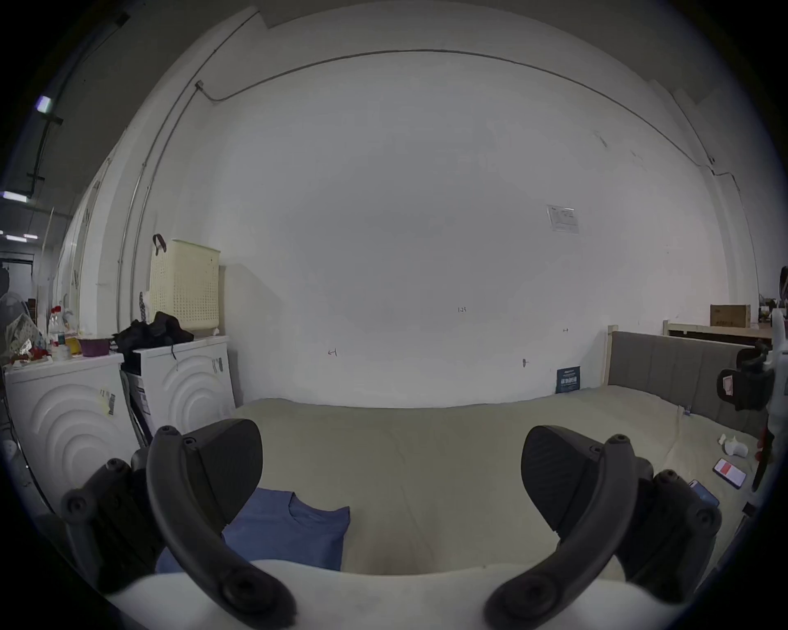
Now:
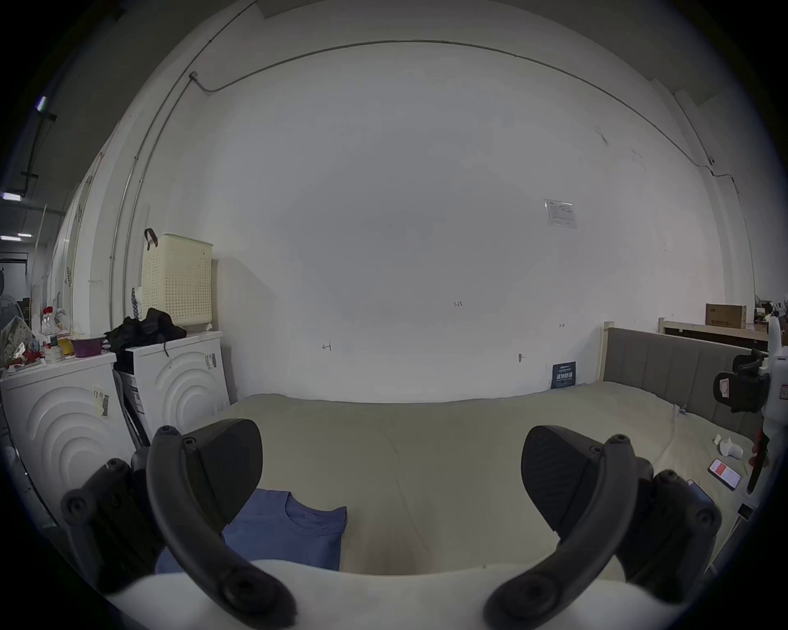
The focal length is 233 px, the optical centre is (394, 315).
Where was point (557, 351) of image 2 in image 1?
[560, 355]
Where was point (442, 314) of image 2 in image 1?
[446, 320]
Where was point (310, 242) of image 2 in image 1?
[316, 249]
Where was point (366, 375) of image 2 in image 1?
[371, 380]
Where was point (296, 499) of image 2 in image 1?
[299, 499]
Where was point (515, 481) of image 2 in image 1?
[516, 482]
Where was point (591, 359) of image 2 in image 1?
[596, 363]
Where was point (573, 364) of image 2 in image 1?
[577, 369]
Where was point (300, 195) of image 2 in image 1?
[306, 202]
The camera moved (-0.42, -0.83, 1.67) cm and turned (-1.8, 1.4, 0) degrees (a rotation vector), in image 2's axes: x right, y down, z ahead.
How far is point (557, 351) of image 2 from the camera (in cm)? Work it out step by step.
In image 1: (560, 355)
Lens distortion: too large to triangulate
Depth by eye ≈ 108.0 cm
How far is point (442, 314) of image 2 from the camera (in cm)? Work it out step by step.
In image 1: (446, 320)
Lens distortion: small
Without the rotation = (446, 320) rotated by (1.8, -1.4, 0) degrees = (440, 313)
Parallax in x = 440 − 442 = -2 px, too small to triangulate
Depth by eye ≈ 109.6 cm
